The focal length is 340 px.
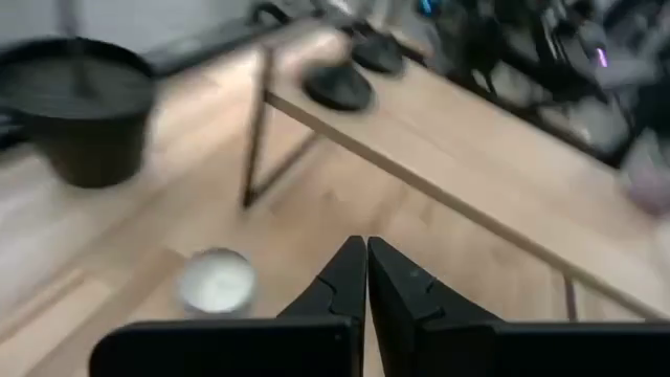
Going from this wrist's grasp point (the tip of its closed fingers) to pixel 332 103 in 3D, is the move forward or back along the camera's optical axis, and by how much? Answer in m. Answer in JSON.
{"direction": "forward", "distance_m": 0.211}

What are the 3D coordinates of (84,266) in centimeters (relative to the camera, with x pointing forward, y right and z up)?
(30.7, -23.2, -6.9)

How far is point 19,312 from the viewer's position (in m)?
0.271

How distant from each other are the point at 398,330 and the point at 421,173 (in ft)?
0.772

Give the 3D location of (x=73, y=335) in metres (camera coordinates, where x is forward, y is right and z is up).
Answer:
(0.270, -0.213, -0.116)

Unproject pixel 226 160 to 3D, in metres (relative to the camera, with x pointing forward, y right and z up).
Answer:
(0.443, -0.145, 0.040)

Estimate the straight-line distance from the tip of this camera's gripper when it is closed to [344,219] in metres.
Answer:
0.321

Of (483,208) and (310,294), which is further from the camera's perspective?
(483,208)

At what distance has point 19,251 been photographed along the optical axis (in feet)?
0.986

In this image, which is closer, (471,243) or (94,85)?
(94,85)

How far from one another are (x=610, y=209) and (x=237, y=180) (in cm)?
41.8

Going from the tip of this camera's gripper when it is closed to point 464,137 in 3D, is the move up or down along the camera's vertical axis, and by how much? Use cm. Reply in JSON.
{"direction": "up", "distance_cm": 7.6}

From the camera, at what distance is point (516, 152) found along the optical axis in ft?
1.231

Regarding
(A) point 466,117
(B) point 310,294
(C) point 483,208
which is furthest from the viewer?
(A) point 466,117

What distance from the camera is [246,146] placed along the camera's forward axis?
0.471 meters

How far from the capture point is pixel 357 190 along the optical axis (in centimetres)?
47.3

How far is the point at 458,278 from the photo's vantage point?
418 millimetres

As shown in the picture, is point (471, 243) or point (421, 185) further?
point (471, 243)

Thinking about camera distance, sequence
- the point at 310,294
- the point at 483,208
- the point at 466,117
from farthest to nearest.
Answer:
the point at 466,117, the point at 483,208, the point at 310,294

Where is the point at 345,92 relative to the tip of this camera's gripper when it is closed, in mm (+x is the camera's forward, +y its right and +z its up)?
(218, -2, 114)

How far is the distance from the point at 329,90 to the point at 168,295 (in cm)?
24.3

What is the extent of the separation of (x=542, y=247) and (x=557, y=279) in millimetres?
242

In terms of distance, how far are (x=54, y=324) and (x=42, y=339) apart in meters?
0.013

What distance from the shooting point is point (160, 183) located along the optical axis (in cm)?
39.1

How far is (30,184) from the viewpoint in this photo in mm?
346

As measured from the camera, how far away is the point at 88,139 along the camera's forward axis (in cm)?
31.3

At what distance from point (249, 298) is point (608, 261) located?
322mm
